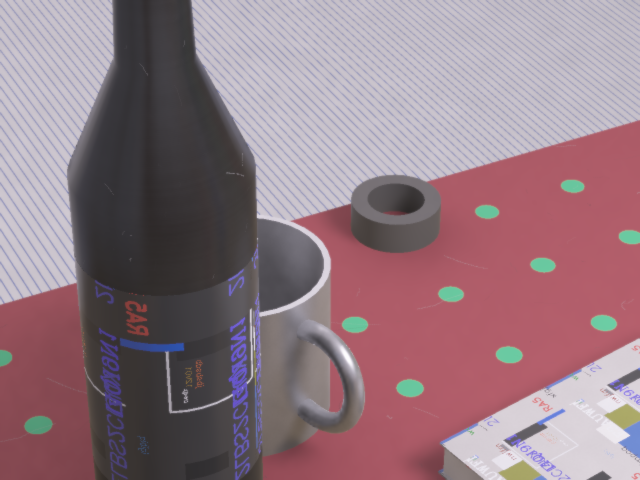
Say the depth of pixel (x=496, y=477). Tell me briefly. Roughly 832 millimeters.
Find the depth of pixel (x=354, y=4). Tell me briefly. The camera is 3076 millimeters from pixel (x=354, y=4).
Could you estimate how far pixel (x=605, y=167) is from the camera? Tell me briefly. Somewhere near 1081 millimeters.
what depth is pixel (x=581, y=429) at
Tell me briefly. Somewhere near 860 millimeters.
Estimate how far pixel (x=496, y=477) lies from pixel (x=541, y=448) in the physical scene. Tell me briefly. ~30 millimeters
